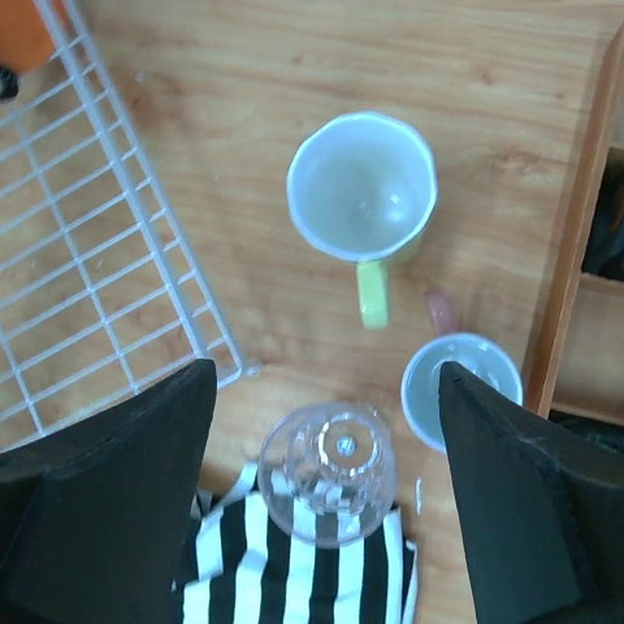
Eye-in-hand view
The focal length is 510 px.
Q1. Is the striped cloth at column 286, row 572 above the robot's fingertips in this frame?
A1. no

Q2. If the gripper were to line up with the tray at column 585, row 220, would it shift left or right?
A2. right

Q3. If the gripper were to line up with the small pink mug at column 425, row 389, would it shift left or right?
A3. right

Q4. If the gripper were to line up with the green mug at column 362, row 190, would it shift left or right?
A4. right

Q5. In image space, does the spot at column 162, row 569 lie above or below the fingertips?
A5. below

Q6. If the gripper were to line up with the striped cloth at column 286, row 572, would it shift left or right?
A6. left

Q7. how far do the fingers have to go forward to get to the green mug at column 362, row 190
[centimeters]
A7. 22.2

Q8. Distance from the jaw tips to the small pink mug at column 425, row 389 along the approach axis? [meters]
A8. 0.076

